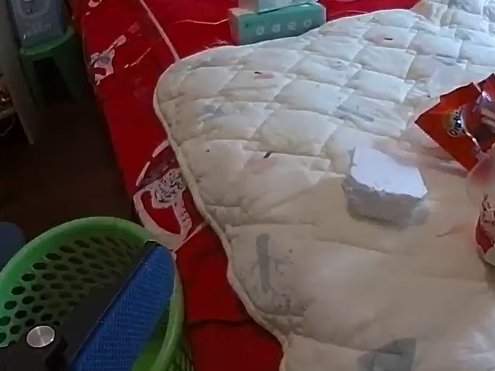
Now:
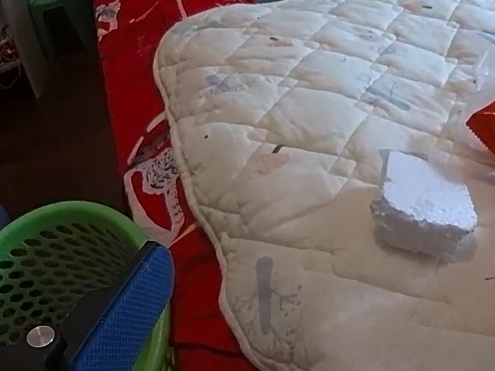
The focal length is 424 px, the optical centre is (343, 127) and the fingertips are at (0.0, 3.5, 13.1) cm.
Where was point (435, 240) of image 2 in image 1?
[394, 207]
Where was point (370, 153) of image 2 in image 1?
[341, 153]
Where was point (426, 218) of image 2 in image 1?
[384, 189]
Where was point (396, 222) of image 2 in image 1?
[361, 194]
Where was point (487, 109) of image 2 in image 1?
[432, 109]
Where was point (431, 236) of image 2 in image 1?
[390, 204]
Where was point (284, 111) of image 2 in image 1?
[271, 127]
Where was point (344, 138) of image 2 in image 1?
[320, 143]
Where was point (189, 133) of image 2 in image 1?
[192, 151]
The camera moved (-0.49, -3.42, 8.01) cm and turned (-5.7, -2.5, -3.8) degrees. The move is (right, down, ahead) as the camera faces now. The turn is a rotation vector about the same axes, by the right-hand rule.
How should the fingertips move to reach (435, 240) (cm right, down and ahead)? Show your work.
In image 1: (394, 207)
Lens distortion: small
Corrected for the turn = (394, 207) rotated by (5.7, 2.5, 3.8) degrees = (408, 168)
Disparity in y = 168 − 240 = -72 px
Pixels from centre = 168 − 127 = 41 px
Depth = (focal length × move down − pixels from centre × move ahead) ÷ disparity = (424 × (-3.42) − 41 × 8.01) ÷ (-72) = (-1450.08 − 328.41) ÷ (-72) = -1778.49 ÷ (-72) = 24.7 cm
Right of the camera ≈ 5.6 cm
Down from the camera ≈ 6.9 cm
From the fingertips = (right, down, depth) − fingertips = (5.6, 6.9, 24.7) − (0.0, 3.5, 13.1) = (5.6, 3.4, 11.6) cm
Between the fingers? no
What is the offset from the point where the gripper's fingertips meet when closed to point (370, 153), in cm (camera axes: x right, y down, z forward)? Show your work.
In image 1: (341, 153)
Lens distortion: small
Corrected for the turn = (341, 153) rotated by (5.7, 2.5, 3.8) degrees = (359, 111)
Disparity in y = 111 − 153 = -42 px
Pixels from centre = 111 − 127 = -16 px
Depth = (focal length × move down − pixels from centre × move ahead) ÷ disparity = (424 × (-3.42) − (-16) × 8.01) ÷ (-42) = (-1450.08 − (-128.16)) ÷ (-42) = -1321.92 ÷ (-42) = 31.5 cm
Right of the camera = (x − centre x) × depth ÷ focal length = (370 − 343) × 31.5 ÷ 424 = 2.0 cm
Down from the camera = (y − centre y) × depth ÷ focal length = (153 − 127) × 31.5 ÷ 424 = 1.9 cm
From the fingertips = (right, down, depth) − fingertips = (2.0, 1.9, 31.5) − (0.0, 3.5, 13.1) = (2.0, -1.6, 18.4) cm
Between the fingers? no
